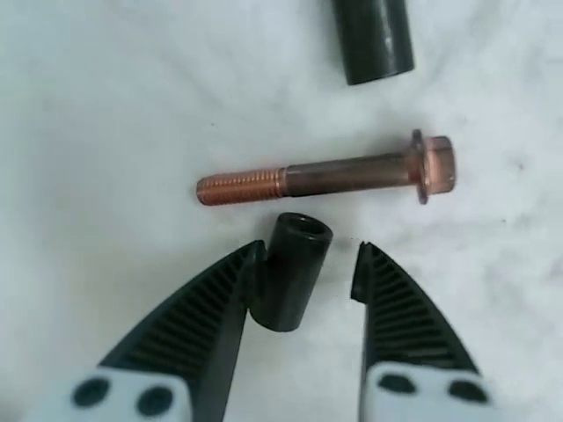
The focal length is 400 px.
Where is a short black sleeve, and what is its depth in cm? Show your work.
Location: (290, 281)
Edges: (266, 328), (309, 216)
Apparent span = sqrt((309 - 266)^2 + (328 - 216)^2) = 120 px
True span: about 3.9 cm
Distance = focal length * true span / apparent span = 400 * 3.9 / 120 = 13.0 cm
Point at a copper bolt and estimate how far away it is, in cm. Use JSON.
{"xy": [325, 176], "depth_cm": 12.1}
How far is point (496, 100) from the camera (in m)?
0.115
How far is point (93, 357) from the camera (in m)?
0.159
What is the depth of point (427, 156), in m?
0.112
